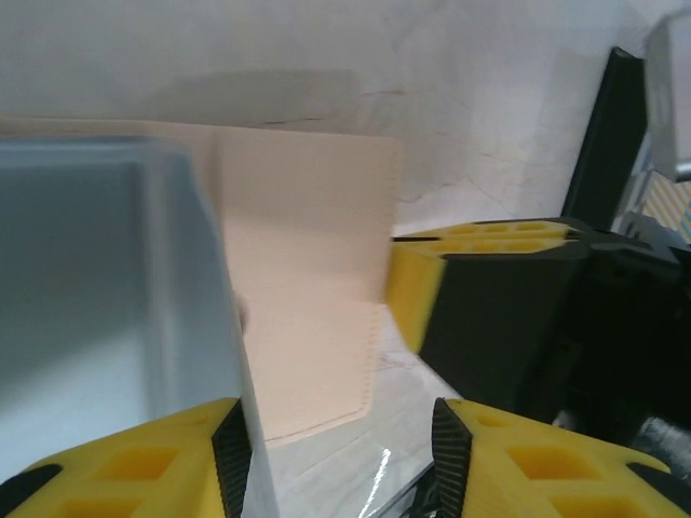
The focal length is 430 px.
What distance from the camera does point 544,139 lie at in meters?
0.304

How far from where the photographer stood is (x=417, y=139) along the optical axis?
0.189 meters

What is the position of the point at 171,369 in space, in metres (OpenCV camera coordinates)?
(-0.051, 0.033, 0.127)

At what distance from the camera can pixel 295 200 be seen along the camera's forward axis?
123 mm

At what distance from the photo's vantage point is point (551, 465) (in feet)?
0.230

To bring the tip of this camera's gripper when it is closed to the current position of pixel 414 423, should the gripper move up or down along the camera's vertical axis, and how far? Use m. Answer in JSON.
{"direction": "down", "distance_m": 0.084}

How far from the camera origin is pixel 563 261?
10.9 cm

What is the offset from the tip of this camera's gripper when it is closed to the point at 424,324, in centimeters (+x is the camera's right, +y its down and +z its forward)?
(2.6, -1.5, 3.9)

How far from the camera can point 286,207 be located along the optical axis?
122 mm

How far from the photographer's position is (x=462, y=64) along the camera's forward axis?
0.195 meters

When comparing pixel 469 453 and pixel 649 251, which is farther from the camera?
pixel 649 251

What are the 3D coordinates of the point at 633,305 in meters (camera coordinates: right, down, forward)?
(0.075, 0.012, 0.107)

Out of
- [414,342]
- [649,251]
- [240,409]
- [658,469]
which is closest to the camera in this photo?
[658,469]

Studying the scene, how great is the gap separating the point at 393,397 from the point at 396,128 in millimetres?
166

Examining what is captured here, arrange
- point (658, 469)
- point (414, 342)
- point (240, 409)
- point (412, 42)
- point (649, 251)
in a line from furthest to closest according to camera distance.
point (412, 42)
point (414, 342)
point (649, 251)
point (240, 409)
point (658, 469)

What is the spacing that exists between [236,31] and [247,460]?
107 millimetres

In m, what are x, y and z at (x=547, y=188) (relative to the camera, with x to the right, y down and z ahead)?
(0.170, -0.059, 0.344)

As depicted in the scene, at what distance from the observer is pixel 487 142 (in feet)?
0.786

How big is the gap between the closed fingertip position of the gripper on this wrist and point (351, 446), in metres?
0.170

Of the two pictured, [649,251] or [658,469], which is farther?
[649,251]

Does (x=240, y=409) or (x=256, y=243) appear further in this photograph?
(x=256, y=243)

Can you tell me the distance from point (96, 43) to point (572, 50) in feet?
0.995

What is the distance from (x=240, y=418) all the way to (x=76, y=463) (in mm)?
29

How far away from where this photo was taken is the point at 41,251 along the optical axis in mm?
96

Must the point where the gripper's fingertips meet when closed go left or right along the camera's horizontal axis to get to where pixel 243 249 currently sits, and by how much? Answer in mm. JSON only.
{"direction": "left", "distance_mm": 28}

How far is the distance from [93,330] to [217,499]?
0.063 meters

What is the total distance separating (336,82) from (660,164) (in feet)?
0.332
